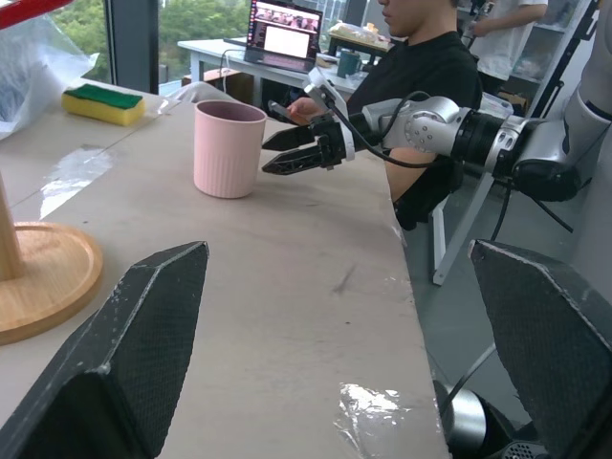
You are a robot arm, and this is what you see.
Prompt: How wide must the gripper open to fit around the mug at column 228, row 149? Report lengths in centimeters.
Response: Approximately 7.2 cm.

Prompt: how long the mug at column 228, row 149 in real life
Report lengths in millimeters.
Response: About 119 mm.

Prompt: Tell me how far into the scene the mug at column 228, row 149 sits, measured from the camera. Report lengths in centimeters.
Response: I'd estimate 40.9 cm.

